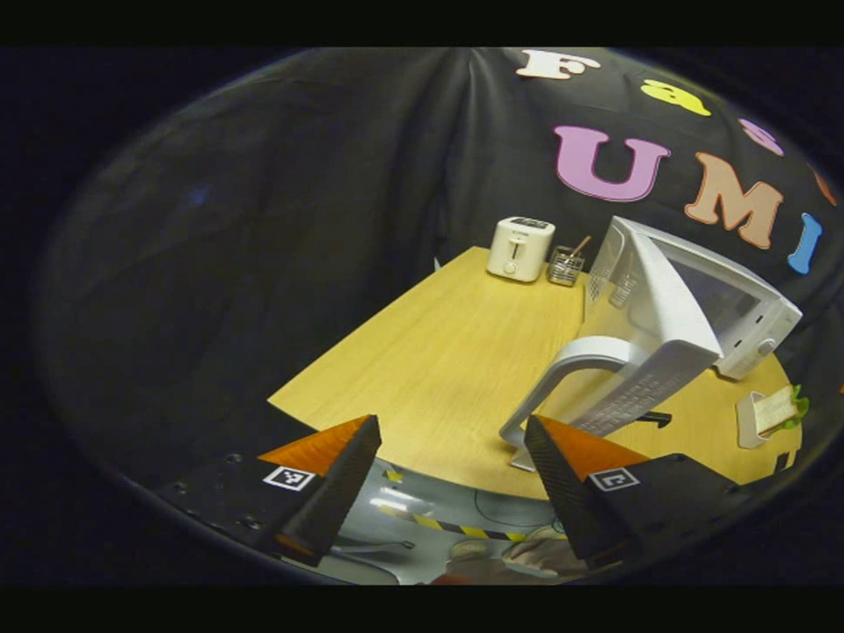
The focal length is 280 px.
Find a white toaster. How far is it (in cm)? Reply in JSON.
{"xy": [520, 249], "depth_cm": 62.6}
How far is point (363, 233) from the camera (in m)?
0.616
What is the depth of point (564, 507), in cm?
7.7
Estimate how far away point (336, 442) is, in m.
0.105
